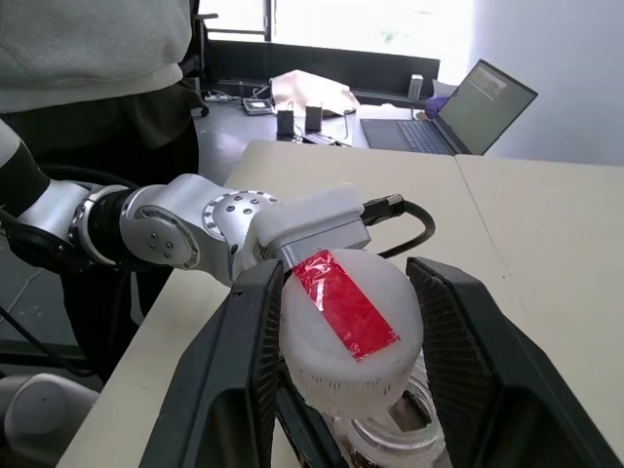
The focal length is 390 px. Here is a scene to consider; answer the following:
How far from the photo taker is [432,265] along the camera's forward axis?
0.092 meters

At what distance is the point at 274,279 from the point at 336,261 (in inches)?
0.79

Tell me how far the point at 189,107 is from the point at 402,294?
72.0 centimetres

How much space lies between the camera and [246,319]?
0.071 metres

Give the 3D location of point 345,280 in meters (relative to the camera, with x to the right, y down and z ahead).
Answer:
(0.010, 0.011, 0.095)

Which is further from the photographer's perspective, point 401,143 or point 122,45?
point 401,143

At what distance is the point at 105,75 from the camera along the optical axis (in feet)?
1.810

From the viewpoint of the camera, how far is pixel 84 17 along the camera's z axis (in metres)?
0.499

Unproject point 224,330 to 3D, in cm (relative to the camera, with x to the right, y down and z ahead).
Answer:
(-1.5, 1.7, 6.9)

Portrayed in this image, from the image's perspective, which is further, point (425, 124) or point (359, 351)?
point (425, 124)

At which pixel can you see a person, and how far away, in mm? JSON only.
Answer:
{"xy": [88, 48], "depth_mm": 520}

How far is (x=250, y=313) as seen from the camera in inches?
2.85

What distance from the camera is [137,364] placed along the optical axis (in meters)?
0.331

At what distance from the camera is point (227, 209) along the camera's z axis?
0.248 m

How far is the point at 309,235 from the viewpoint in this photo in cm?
15.2

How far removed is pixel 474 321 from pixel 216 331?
0.152 feet

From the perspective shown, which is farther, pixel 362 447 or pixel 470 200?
pixel 470 200

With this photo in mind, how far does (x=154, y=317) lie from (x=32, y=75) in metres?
0.382
